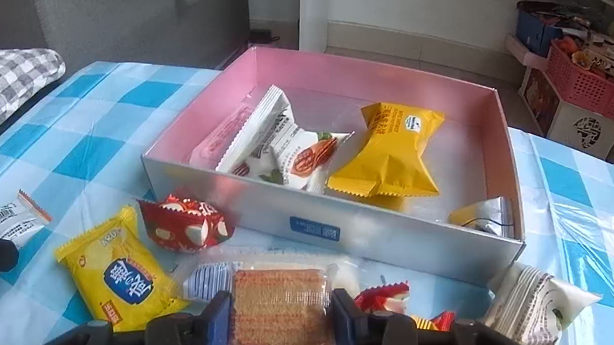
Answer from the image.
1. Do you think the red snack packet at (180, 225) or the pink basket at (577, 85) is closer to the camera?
The red snack packet.
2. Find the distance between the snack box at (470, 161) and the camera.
Approx. 30cm.
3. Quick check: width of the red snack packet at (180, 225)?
Approx. 3cm.
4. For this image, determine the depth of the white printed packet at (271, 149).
Approx. 23cm.
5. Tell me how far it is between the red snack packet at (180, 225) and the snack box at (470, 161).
Approx. 25cm.
